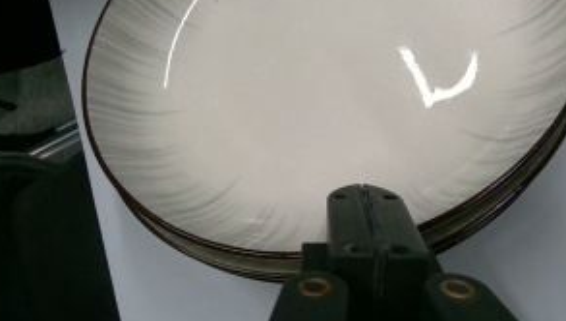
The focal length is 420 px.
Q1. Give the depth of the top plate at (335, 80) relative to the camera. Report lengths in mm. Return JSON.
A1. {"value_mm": 187}

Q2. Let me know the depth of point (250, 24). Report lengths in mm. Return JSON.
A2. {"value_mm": 213}

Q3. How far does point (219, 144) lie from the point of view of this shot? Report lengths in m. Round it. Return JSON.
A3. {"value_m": 0.19}

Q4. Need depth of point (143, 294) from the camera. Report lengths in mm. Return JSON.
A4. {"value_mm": 177}

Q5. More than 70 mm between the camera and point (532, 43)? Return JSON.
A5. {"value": true}

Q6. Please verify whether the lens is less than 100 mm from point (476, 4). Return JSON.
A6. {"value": false}

